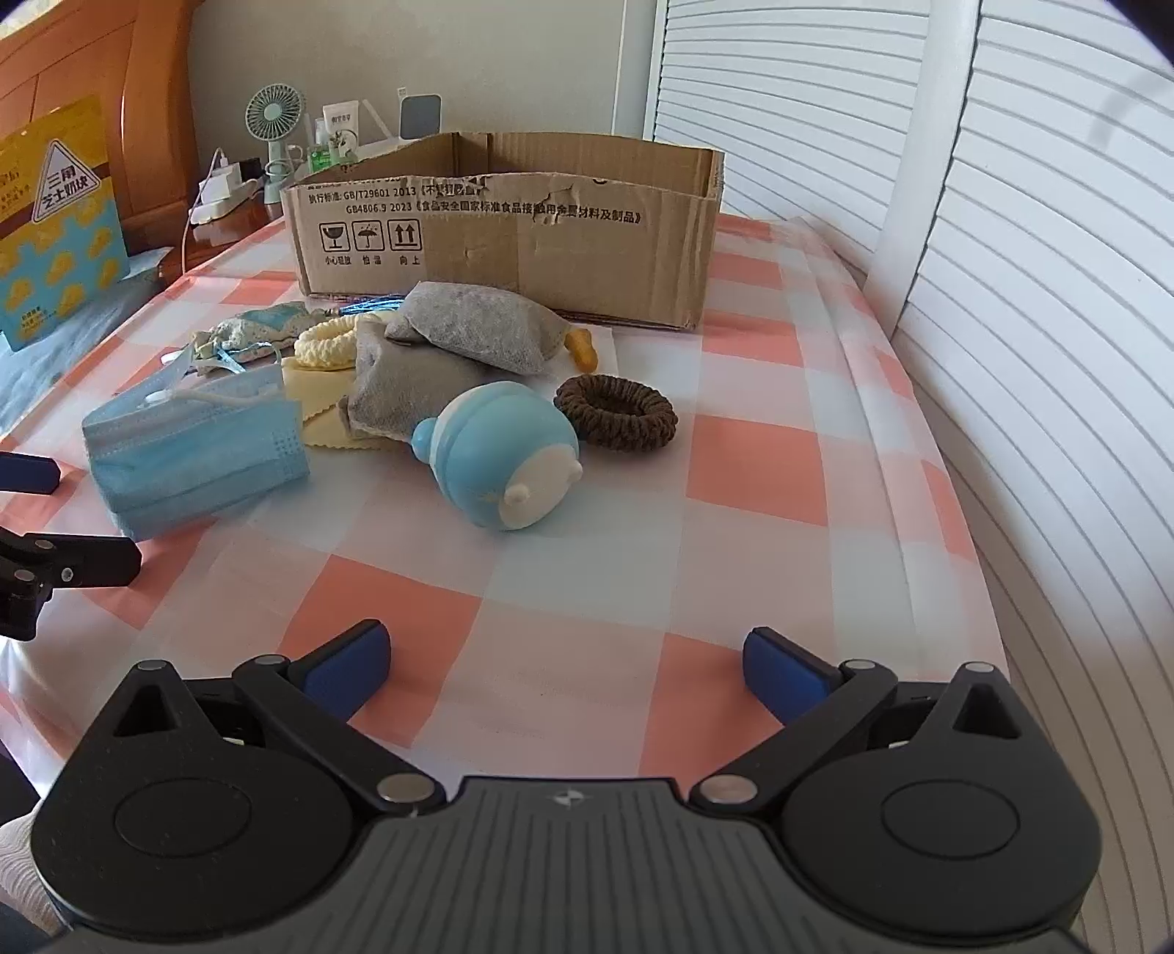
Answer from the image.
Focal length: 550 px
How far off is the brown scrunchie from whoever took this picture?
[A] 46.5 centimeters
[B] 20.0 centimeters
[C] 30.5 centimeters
B
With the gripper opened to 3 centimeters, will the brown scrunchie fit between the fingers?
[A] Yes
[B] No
B
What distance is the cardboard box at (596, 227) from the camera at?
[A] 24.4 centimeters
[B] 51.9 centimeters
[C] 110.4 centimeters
A
